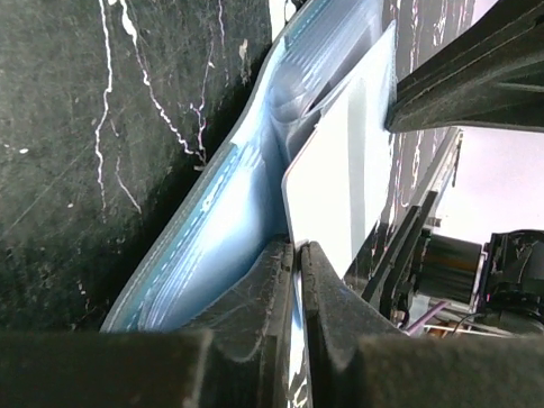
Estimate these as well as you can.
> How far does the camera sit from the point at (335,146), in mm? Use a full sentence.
Looking through the camera, the point at (335,146) is about 141 mm away.
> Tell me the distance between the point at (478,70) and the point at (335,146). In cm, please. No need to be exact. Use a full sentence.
As the crow flies, the point at (478,70) to the point at (335,146) is 6 cm.
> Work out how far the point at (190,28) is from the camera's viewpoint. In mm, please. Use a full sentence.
Along the camera's viewing axis, the point at (190,28) is 104 mm out.
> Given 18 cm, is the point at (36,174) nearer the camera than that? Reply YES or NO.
YES
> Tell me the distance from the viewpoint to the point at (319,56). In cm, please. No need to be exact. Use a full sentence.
The camera sees the point at (319,56) at a depth of 13 cm.
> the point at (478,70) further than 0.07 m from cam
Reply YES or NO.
YES
